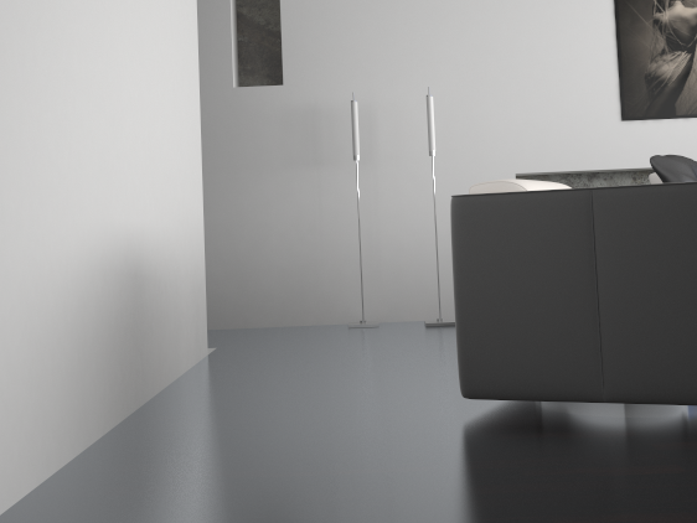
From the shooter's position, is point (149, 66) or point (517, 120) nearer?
point (149, 66)

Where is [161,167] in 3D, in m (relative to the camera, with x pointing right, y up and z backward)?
(-0.73, 0.37, -4.27)

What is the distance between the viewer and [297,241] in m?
6.72

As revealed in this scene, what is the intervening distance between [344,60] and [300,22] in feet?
1.18

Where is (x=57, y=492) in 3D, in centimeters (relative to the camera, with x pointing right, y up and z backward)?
(-66, -52, -256)

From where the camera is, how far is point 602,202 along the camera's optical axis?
3.12 meters

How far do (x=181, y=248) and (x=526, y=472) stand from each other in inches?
97.0

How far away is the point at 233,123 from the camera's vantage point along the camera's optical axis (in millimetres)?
6710

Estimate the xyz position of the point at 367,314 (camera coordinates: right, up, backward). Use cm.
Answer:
(12, -31, -673)

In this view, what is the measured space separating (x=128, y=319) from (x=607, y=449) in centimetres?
164

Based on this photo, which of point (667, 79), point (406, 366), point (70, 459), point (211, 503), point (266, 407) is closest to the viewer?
point (211, 503)

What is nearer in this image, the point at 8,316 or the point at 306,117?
the point at 8,316

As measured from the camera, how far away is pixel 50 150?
277 centimetres

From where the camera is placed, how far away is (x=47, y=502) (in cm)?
247

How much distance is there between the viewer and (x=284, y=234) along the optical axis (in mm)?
6721

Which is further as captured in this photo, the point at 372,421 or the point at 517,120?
the point at 517,120

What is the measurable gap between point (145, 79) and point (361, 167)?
2828 millimetres

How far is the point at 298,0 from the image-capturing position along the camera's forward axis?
6677mm

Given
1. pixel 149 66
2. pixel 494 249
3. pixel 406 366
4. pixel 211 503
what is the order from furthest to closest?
pixel 406 366, pixel 149 66, pixel 494 249, pixel 211 503

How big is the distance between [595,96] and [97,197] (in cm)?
418

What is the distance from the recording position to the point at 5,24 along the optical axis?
2436 millimetres

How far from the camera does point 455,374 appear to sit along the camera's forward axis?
4.24 metres

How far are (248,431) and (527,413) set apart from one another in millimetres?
830
